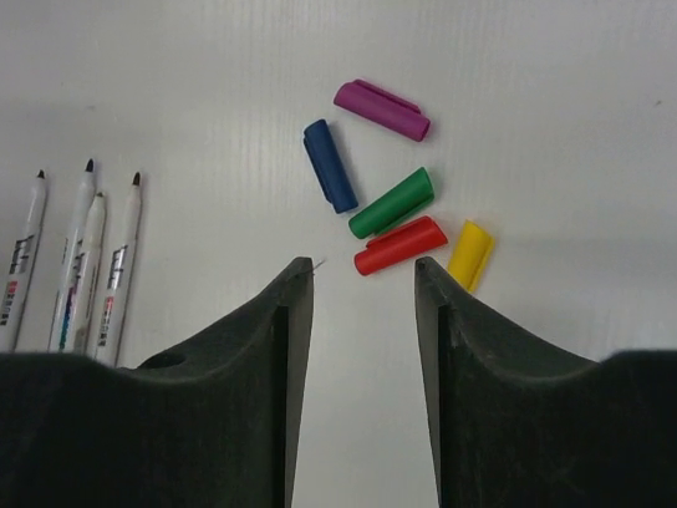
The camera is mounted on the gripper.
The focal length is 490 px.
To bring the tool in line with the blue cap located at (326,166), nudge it left.
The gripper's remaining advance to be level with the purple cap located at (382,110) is 8 centimetres.
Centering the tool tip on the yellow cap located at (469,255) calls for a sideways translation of 4 centimetres to the right.
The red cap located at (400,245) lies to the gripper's right.
